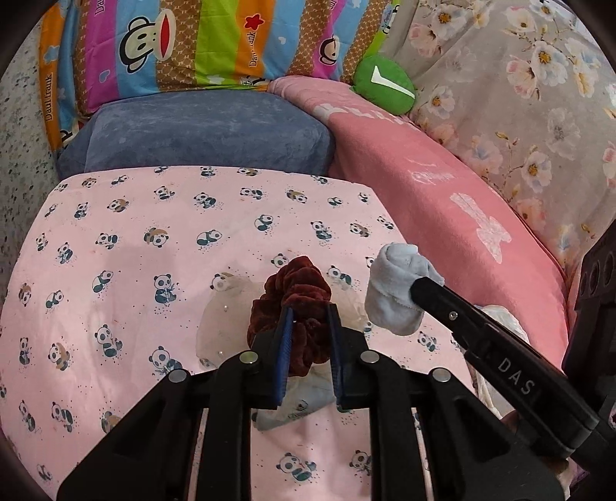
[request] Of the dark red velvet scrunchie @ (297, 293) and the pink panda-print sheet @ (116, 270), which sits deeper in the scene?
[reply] the pink panda-print sheet
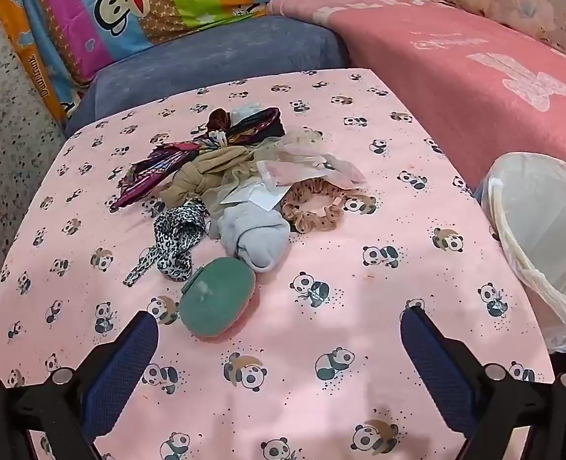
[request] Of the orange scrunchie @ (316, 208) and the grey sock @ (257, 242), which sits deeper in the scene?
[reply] the orange scrunchie
